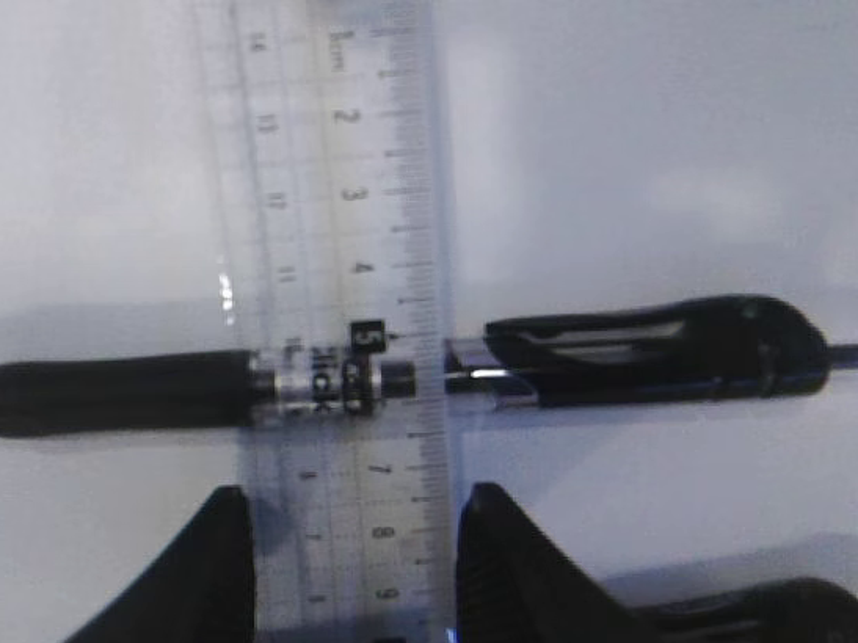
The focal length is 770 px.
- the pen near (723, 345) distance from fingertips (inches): 2.4
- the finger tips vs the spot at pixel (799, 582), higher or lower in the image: higher
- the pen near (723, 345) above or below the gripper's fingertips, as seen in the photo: above
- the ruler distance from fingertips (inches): 2.5
